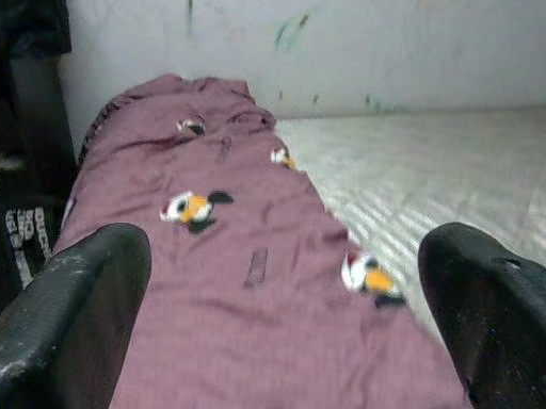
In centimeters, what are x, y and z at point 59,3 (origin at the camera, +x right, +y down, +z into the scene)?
(-47.0, -44.1, 94.6)

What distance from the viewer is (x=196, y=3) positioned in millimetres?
1272

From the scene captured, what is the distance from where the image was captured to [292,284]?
53.1 cm

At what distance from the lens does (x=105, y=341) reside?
0.07 m

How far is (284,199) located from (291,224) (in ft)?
0.34

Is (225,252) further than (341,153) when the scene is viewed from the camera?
No

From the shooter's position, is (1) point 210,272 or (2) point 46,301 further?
(1) point 210,272

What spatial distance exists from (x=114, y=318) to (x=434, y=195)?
84.4 centimetres

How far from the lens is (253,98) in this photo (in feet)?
4.61

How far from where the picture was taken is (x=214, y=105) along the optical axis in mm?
1211

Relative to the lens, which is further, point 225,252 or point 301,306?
point 225,252

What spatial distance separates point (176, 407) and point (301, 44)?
124.0cm

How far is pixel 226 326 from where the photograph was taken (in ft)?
1.51

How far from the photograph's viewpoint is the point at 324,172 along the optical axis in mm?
969

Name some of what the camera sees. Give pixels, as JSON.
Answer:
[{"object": "white wall", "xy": [343, 31]}]

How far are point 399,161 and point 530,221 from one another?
350 millimetres

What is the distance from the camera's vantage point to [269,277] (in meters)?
0.55

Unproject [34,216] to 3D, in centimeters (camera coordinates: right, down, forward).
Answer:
(-56.1, 2.9, 99.4)
